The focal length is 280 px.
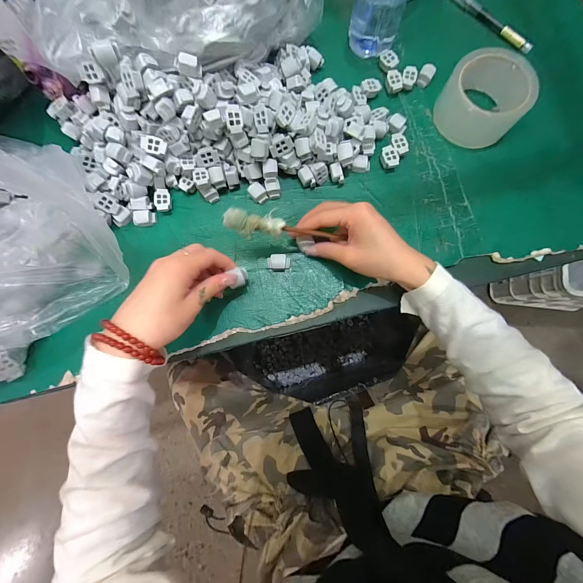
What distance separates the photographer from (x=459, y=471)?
42.6 centimetres

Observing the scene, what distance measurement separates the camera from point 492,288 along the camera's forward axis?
111.8cm

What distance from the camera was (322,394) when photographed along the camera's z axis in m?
0.915

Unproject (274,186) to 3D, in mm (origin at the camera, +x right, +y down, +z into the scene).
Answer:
(-21, -130, 343)

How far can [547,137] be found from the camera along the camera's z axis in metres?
0.362

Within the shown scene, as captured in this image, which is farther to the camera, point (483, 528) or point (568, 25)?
point (568, 25)

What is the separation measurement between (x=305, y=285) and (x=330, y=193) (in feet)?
0.402

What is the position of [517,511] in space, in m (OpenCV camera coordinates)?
(0.201, 0.195, 0.247)

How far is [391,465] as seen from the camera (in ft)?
1.380

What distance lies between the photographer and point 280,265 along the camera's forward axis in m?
0.325

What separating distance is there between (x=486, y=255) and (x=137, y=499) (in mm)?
446

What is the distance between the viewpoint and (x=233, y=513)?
44.3cm

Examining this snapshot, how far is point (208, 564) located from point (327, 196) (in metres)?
1.356

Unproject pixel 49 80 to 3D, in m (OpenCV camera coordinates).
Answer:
(-0.278, -0.242, 0.318)

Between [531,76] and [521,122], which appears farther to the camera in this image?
[521,122]

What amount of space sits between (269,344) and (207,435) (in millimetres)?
578

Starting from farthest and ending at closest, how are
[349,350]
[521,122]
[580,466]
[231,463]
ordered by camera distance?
[349,350]
[231,463]
[521,122]
[580,466]

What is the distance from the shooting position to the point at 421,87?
1.221 ft

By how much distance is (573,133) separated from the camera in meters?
0.359

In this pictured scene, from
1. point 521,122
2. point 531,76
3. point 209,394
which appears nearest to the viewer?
point 531,76

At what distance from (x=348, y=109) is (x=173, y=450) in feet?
4.020
